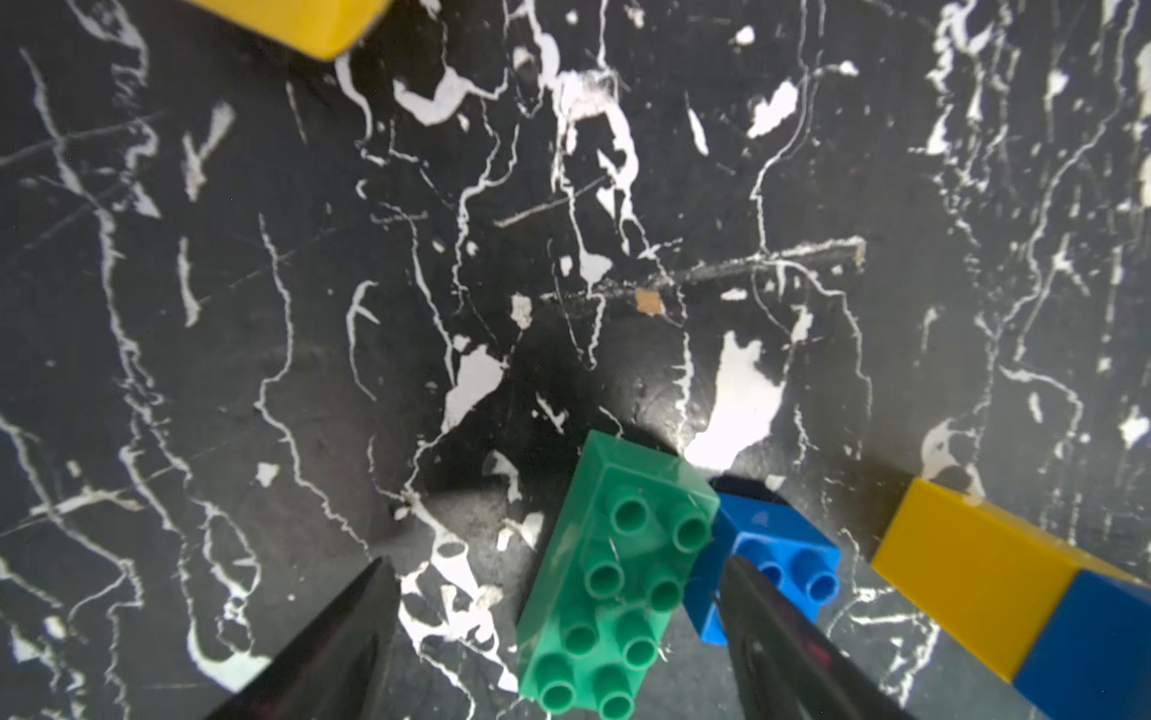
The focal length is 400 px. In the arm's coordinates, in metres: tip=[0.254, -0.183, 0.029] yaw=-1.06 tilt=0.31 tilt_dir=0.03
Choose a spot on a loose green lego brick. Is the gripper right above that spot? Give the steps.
Loose green lego brick: pixel (616, 579)
Going straight down, the gripper lands at: (562, 576)
Offset right in the image ≈ 0.011 m
Offset up in the image ≈ 0.002 m
Image right, in the arm's axes = (cos(yaw), sin(yaw)) = (cos(-1.06), sin(-1.06)) = (0.489, -0.872)
Image up, in the arm's axes = (-sin(yaw), cos(yaw)) = (0.872, 0.489)
Move = offset right · image right + offset up · image up = 0.011 · (0.489, -0.872) + 0.002 · (0.872, 0.489) = (0.007, -0.009) m
Goal = tip + move = (0.254, -0.183) + (0.007, -0.009) = (0.261, -0.192) m
Distance to move = √(0.007² + (-0.009)²) = 0.011 m
Lined up (within 0.02 m)? 0.011 < 0.02, so yes
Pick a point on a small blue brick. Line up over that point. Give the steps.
Small blue brick: pixel (784, 561)
Going straight down, the gripper lands at: (562, 576)
Offset right in the image ≈ 0.057 m
Offset up in the image ≈ -0.001 m
Image right, in the arm's axes = (cos(yaw), sin(yaw)) = (cos(-1.06), sin(-1.06)) = (0.489, -0.872)
Image up, in the arm's axes = (-sin(yaw), cos(yaw)) = (0.872, 0.489)
Move = offset right · image right + offset up · image up = 0.057 · (0.489, -0.872) + (-0.001) · (0.872, 0.489) = (0.027, -0.050) m
Goal = tip + move = (0.254, -0.183) + (0.027, -0.050) = (0.281, -0.233) m
Distance to move = √(0.027² + (-0.050)²) = 0.057 m
Already lined up (within 0.02 m)? 0.057 ≥ 0.02, so no
